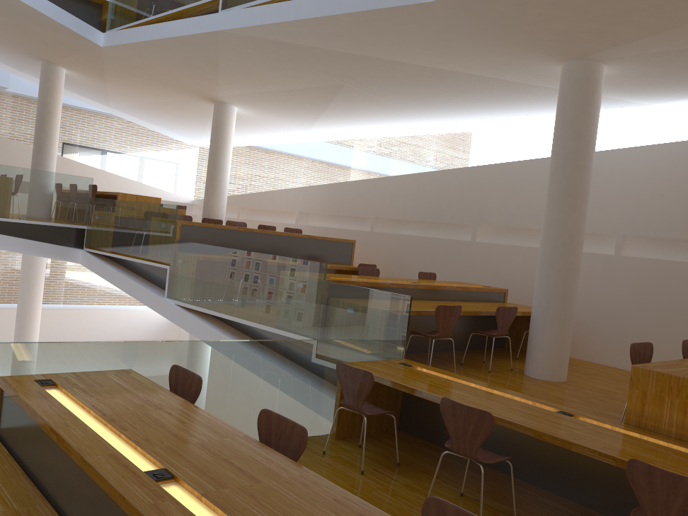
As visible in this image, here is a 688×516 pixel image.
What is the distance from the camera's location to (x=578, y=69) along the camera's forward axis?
6.34 m

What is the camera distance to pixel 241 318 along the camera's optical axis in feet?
23.2

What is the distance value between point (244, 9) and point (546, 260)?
4412mm

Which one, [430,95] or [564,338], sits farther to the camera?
[430,95]

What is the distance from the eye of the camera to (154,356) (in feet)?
13.4

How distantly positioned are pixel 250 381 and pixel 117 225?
5507 millimetres

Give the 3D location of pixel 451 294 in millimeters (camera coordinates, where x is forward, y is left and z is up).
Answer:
(7569, -1291, -443)

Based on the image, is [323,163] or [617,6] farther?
[323,163]

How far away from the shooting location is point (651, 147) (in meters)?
7.61

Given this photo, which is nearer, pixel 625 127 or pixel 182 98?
pixel 625 127

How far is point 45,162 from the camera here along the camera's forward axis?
465 inches

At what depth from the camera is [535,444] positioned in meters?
4.44

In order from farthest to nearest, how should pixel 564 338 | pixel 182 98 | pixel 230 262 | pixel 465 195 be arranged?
pixel 182 98
pixel 465 195
pixel 230 262
pixel 564 338

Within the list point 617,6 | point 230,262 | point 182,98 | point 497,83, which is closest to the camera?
point 617,6

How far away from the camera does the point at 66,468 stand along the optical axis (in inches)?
104

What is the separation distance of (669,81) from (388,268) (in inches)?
209

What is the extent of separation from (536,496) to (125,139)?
43.5 feet

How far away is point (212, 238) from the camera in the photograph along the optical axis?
853cm

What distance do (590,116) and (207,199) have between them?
737cm

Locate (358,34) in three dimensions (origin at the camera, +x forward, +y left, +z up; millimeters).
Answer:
(6746, -156, 2406)

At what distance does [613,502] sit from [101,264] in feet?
25.3

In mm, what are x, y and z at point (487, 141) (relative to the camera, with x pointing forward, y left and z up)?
(9542, -2176, 1763)

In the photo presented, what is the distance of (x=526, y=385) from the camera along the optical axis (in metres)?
6.05
